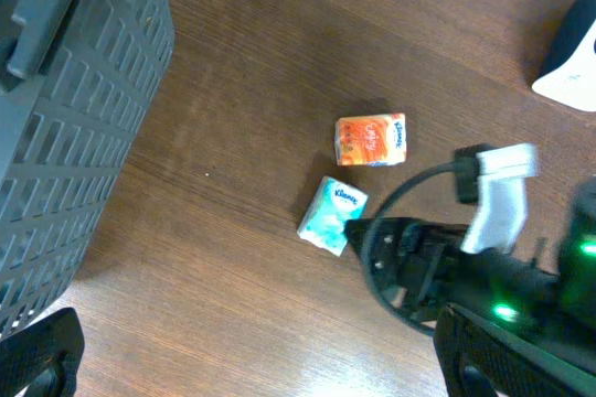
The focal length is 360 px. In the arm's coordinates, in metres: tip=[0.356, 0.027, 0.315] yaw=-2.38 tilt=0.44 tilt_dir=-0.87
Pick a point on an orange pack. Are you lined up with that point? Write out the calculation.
Orange pack: pixel (372, 145)
Where the gripper would land: (252, 224)
Offset right in the image ≈ 0.132 m
Offset up in the image ≈ 0.092 m
Image right, in the arm's axes = (cos(yaw), sin(yaw)) = (cos(-2.38), sin(-2.38)) = (-0.724, -0.690)
Image up, in the arm's axes = (-sin(yaw), cos(yaw)) = (0.690, -0.724)
Move = offset right × image right + offset up × image up = 0.132 × (-0.724, -0.690) + 0.092 × (0.690, -0.724) = (-0.032, -0.158) m
Target = tip + move = (0.356, 0.027) + (-0.032, -0.158) = (0.324, -0.131) m
Distance to move = √((-0.032)² + (-0.158)²) = 0.161 m
Lined up (within 0.02 m)? 0.161 ≥ 0.02, so no
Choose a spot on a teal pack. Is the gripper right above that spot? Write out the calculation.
Teal pack: pixel (338, 205)
Where the gripper would land: (252, 224)
Offset right in the image ≈ 0.093 m
Offset up in the image ≈ 0.024 m
Image right, in the arm's axes = (cos(yaw), sin(yaw)) = (cos(-2.38), sin(-2.38)) = (-0.724, -0.690)
Image up, in the arm's axes = (-sin(yaw), cos(yaw)) = (0.690, -0.724)
Move = offset right × image right + offset up × image up = 0.093 × (-0.724, -0.690) + 0.024 × (0.690, -0.724) = (-0.051, -0.082) m
Target = tip + move = (0.356, 0.027) + (-0.051, -0.082) = (0.305, -0.055) m
Distance to move = √((-0.051)² + (-0.082)²) = 0.097 m
Lined up (within 0.02 m)? 0.097 ≥ 0.02, so no
